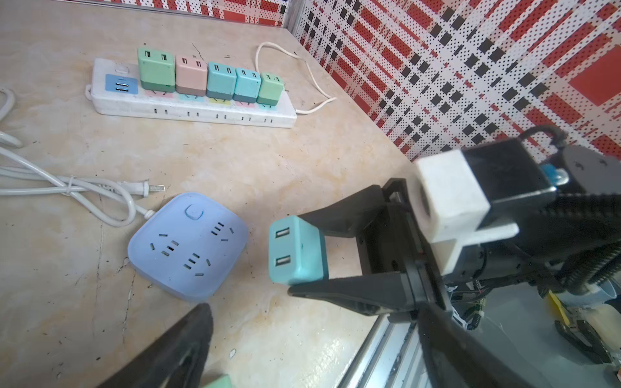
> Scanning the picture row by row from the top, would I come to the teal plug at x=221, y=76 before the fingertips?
Yes.
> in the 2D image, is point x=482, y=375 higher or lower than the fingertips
Lower.
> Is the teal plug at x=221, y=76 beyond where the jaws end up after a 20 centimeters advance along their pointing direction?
Yes.
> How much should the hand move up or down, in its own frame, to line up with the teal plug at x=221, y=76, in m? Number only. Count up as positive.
0.085
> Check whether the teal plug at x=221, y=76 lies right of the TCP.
No.
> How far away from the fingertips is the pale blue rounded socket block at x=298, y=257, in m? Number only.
0.047
